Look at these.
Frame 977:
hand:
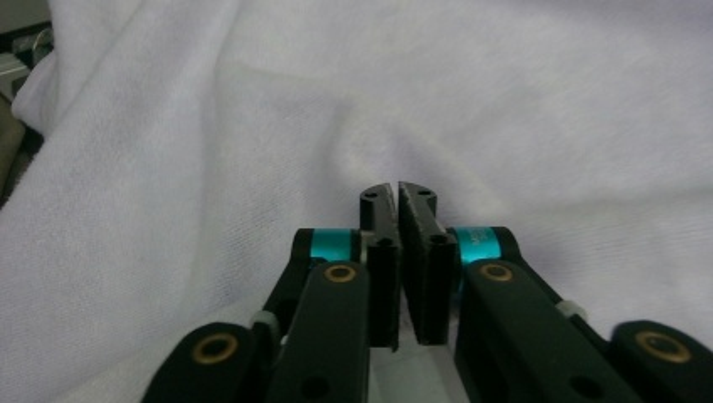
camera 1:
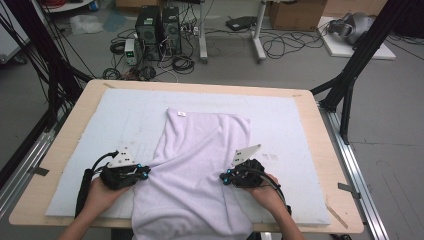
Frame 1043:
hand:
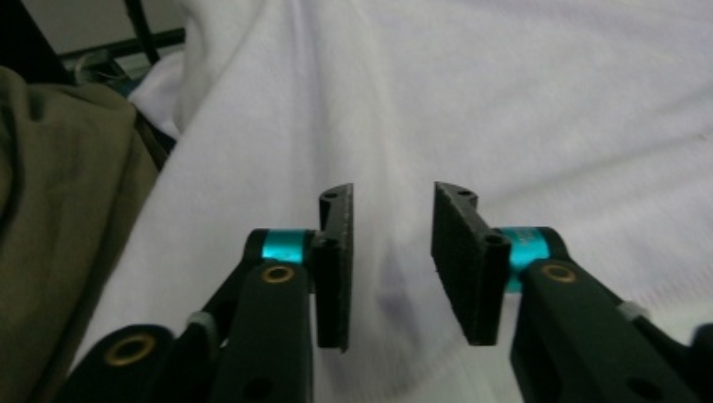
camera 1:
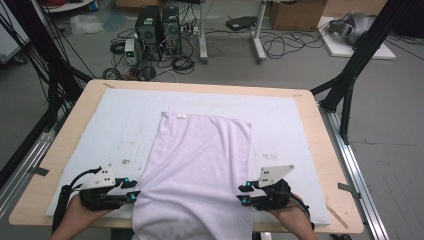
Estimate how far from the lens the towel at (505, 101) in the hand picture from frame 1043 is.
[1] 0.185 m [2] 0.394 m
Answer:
[1] 0.185 m
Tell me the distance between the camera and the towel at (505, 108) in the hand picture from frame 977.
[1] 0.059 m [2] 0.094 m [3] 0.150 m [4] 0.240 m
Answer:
[3] 0.150 m
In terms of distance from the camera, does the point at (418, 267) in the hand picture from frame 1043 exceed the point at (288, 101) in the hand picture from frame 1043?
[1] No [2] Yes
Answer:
[1] No
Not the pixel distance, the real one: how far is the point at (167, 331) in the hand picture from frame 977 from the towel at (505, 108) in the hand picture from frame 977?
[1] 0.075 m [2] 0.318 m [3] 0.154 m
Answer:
[3] 0.154 m
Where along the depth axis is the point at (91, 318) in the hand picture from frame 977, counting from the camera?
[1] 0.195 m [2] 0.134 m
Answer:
[2] 0.134 m
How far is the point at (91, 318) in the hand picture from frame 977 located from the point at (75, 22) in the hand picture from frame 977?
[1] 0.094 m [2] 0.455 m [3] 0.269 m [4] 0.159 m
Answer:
[4] 0.159 m
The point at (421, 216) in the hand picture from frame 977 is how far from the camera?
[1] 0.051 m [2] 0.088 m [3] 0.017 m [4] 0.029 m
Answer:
[2] 0.088 m
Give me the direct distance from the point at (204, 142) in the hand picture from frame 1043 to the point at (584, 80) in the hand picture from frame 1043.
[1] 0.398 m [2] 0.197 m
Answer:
[2] 0.197 m
